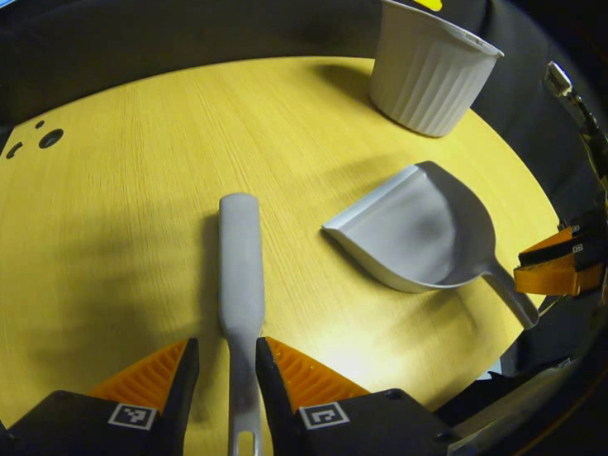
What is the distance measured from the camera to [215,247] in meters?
0.255

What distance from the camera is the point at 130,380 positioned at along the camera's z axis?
7.8 cm

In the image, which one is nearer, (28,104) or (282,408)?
(282,408)

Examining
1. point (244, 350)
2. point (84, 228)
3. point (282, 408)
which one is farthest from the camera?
point (84, 228)

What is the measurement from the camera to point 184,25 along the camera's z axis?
0.292 m

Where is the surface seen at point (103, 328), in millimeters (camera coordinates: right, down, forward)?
(-186, 117, 185)

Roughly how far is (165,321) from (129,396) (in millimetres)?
157

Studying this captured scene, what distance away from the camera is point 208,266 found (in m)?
0.244

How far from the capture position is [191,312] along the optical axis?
21.8 centimetres

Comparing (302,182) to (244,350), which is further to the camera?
(302,182)

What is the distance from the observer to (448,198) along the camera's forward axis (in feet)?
1.110

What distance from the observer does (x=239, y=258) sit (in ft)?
0.631

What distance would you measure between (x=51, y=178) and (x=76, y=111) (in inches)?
7.61

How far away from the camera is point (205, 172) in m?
0.297

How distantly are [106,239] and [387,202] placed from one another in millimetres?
338

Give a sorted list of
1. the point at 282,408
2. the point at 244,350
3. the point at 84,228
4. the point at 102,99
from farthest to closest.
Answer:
the point at 102,99
the point at 84,228
the point at 244,350
the point at 282,408

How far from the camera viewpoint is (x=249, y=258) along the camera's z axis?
0.638 feet

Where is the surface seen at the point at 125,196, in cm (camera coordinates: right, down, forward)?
(-20.7, -4.4, 25.8)

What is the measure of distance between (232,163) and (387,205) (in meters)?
0.204

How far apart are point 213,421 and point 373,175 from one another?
37.4 cm

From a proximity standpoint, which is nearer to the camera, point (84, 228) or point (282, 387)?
point (282, 387)

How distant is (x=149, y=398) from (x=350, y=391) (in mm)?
81

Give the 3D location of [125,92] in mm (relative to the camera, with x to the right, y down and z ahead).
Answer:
(-315, -299, 353)
